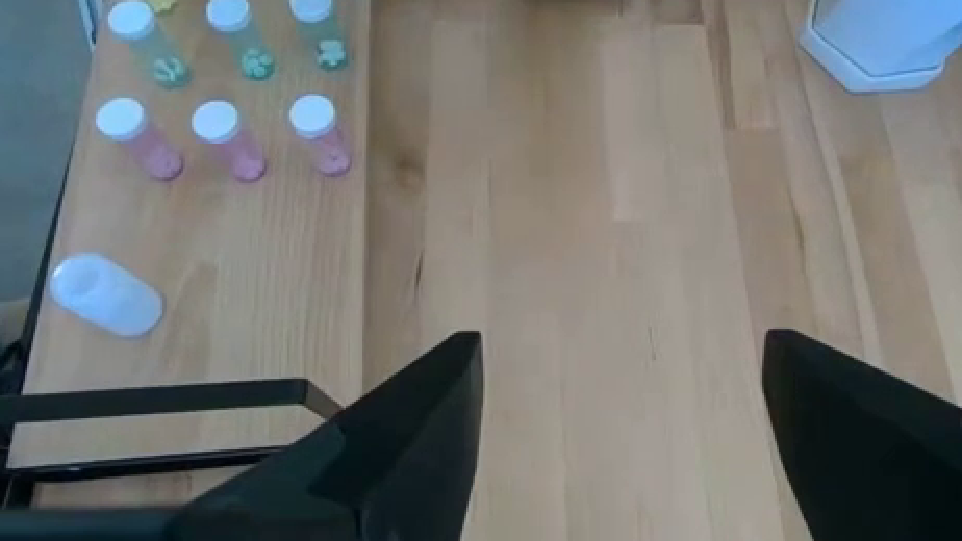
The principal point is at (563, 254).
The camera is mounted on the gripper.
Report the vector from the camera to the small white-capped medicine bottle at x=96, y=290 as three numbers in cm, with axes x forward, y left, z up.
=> (36.1, 25.1, -2.3)
